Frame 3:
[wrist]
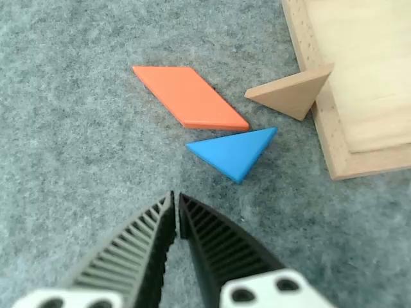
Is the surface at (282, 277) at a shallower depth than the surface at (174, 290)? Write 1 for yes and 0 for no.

1

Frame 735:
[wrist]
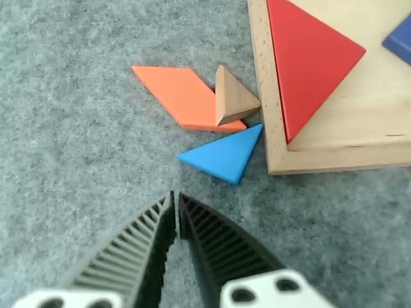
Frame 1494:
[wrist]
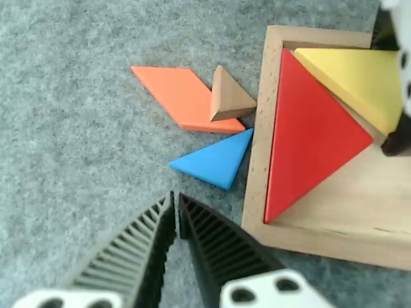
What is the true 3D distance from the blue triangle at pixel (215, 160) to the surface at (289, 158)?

Around 0.036 metres.

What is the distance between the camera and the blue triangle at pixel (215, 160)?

Around 0.148 metres.

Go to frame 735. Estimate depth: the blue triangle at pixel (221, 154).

Around 0.148 metres.

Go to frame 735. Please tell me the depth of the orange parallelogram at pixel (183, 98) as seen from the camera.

Around 0.159 metres.

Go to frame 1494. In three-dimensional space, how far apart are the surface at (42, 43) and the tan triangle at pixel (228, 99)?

Around 0.129 metres.

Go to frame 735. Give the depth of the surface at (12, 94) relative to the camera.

Around 0.179 metres.

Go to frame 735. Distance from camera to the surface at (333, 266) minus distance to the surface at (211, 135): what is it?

Around -0.022 metres.

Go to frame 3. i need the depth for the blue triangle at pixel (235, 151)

Around 0.147 metres.

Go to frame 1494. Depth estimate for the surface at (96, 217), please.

Around 0.155 metres.

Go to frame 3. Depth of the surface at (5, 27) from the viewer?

Around 0.193 metres.

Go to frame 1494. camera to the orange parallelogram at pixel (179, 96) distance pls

Around 0.159 metres.

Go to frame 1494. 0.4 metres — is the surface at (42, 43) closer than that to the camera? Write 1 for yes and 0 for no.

1

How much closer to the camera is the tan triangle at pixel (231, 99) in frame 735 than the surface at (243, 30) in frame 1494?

0.028 metres.

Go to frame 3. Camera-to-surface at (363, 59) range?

Around 0.163 metres.

